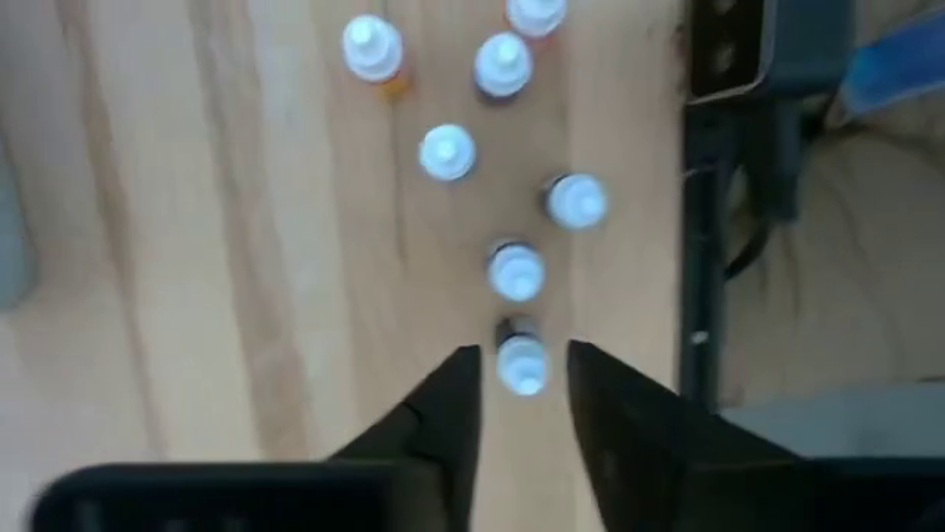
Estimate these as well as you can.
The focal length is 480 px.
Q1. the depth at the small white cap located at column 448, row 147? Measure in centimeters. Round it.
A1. 14cm

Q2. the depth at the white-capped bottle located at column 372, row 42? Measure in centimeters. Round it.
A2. 14cm

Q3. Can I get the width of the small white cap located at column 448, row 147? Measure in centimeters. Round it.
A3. 2cm

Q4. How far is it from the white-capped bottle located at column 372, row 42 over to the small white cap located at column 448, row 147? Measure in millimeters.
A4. 37mm

